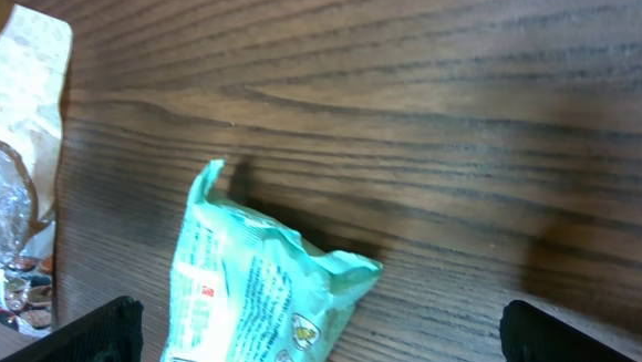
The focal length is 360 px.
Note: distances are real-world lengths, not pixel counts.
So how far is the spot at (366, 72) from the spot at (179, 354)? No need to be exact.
about 14cm
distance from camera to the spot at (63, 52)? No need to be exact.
about 20cm
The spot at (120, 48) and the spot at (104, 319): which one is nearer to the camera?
the spot at (104, 319)
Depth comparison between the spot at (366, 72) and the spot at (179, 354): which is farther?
the spot at (179, 354)
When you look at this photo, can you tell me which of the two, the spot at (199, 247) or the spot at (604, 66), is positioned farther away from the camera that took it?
the spot at (199, 247)
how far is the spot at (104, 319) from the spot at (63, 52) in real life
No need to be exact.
about 18cm
